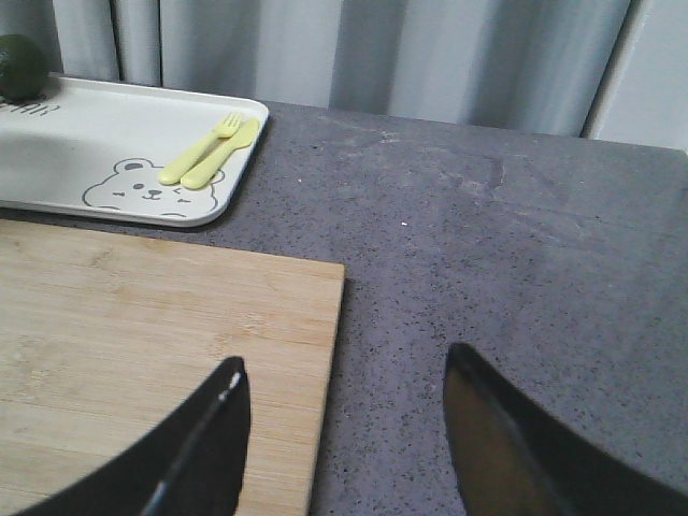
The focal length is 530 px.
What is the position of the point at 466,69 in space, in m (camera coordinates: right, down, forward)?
(0.156, -0.219, 0.662)

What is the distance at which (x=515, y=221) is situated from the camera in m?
0.501

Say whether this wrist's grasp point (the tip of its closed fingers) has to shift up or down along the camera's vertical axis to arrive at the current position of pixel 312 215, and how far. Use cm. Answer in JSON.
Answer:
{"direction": "up", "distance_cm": 5.9}

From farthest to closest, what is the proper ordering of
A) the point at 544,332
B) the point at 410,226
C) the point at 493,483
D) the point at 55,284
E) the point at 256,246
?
the point at 410,226 → the point at 256,246 → the point at 544,332 → the point at 55,284 → the point at 493,483

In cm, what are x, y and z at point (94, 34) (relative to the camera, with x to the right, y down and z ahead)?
(-30.6, -26.1, 66.3)

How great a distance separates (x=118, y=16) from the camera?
657mm

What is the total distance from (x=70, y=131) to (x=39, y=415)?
1.207ft

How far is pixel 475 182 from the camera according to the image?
55.7 centimetres

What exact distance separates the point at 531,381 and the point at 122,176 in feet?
1.280

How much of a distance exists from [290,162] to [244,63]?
243 mm

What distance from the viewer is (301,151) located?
1.908ft

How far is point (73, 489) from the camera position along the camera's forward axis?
0.223ft

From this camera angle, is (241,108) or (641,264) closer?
(641,264)

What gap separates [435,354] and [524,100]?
0.450 meters

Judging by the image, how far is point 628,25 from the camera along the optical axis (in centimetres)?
60.4

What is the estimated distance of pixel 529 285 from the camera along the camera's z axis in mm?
425

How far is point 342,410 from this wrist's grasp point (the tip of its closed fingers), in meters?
0.207

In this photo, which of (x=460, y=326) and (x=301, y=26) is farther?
(x=301, y=26)

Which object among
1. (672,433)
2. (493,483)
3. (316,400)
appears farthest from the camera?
(672,433)

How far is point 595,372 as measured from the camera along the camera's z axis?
356 millimetres

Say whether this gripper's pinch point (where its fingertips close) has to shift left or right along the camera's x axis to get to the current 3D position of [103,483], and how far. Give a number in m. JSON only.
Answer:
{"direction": "left", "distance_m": 0.034}

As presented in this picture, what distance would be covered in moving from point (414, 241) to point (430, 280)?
5.3cm

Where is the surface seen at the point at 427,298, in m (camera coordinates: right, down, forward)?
(0.066, 0.040, 0.402)

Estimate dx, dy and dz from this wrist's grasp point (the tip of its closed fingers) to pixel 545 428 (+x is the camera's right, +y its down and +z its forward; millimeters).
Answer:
(27, -5, -37)

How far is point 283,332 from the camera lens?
33.8cm

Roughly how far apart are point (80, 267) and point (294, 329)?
0.521 feet
